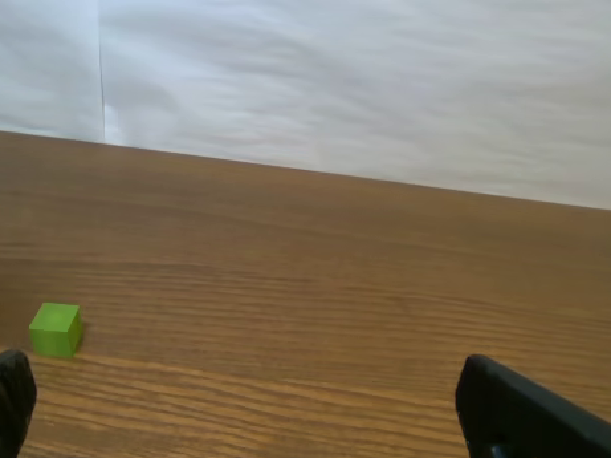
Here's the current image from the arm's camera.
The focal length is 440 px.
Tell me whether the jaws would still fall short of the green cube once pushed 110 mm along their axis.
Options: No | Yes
Yes
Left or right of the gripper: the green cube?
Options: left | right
left
